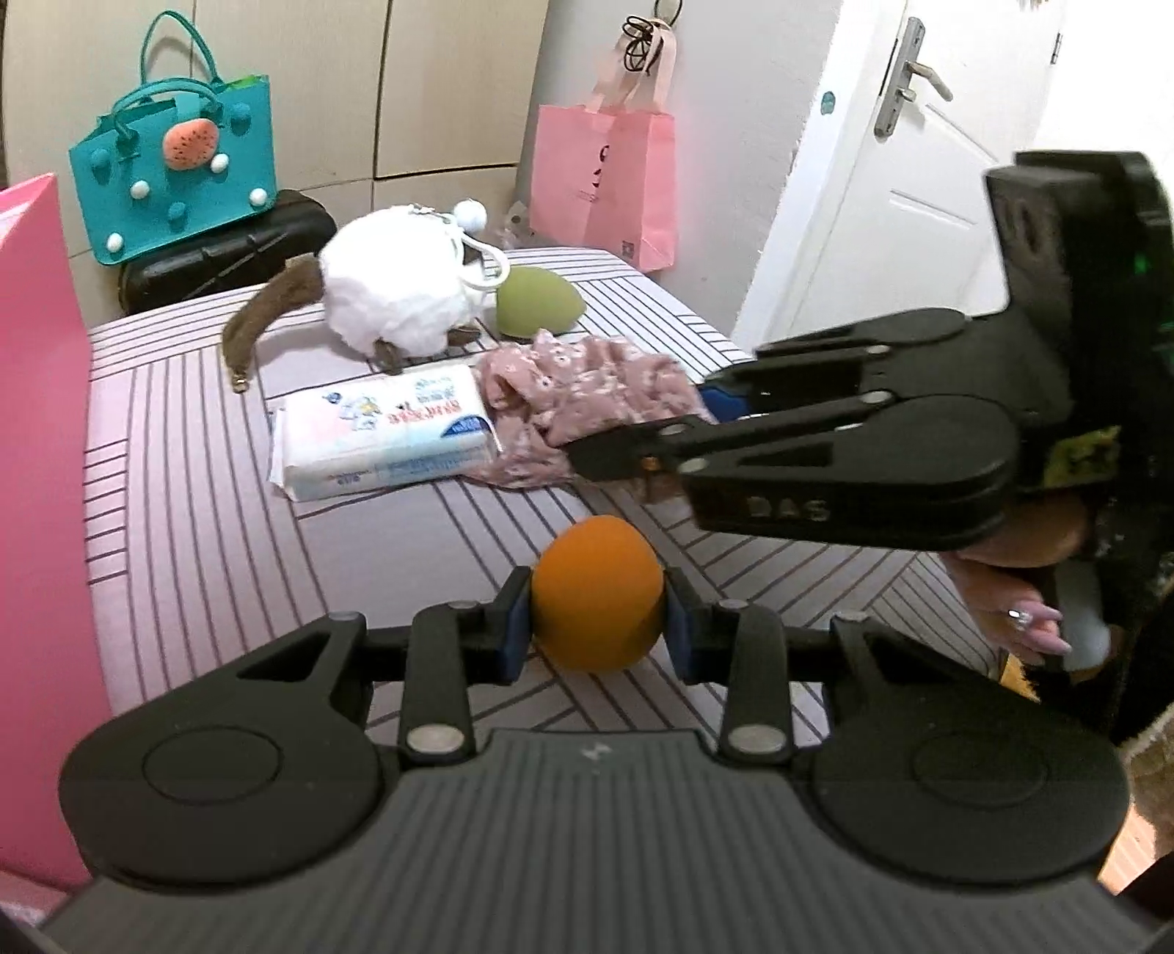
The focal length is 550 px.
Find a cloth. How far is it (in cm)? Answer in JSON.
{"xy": [548, 392], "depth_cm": 20.6}
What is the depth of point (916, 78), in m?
0.602
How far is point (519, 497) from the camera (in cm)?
21.0
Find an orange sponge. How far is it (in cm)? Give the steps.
Pixel: (596, 588)
Endpoints: (597, 516), (597, 671)
Size in the image = 671 - 516 = 155 px
Physical size ≈ 3.9 cm
Distance = focal length × physical size / size in the image = 550 × 3.9 / 155 = 13.8 cm
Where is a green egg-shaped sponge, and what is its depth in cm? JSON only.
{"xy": [536, 299], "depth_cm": 27.7}
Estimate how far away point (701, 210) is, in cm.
77.4
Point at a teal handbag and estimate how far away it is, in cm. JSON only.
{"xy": [177, 160], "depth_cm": 46.4}
